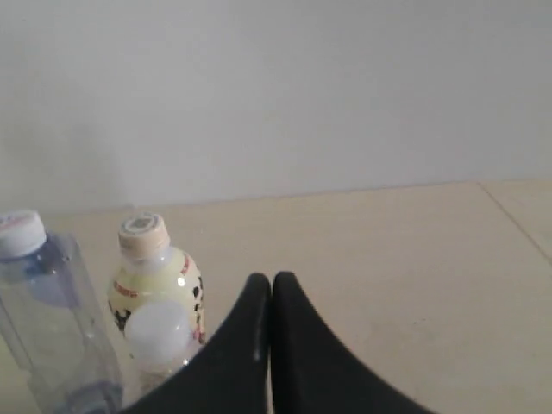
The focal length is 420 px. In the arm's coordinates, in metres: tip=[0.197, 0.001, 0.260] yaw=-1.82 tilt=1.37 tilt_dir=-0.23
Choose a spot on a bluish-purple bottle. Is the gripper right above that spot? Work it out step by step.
Bluish-purple bottle: at (43, 310)
Where the gripper would land: below the image
Error right in the image ≈ -0.158 m
Error up in the image ≈ 0.109 m
Image right, in the arm's axes = (cos(yaw), sin(yaw)) = (cos(-1.82), sin(-1.82)) = (-0.247, -0.969)
Image up, in the arm's axes = (-sin(yaw), cos(yaw)) = (0.969, -0.247)
Move = error right × image right + error up × image up = -0.158 × (-0.247, -0.969) + 0.109 × (0.969, -0.247) = (0.145, 0.126) m
New position = tip + move = (0.197, 0.001) + (0.145, 0.126) = (0.342, 0.127) m
Distance to move = √(0.145² + 0.126²) = 0.192 m
Lined up (within 0.02 m)? 0.192 ≥ 0.02, so no
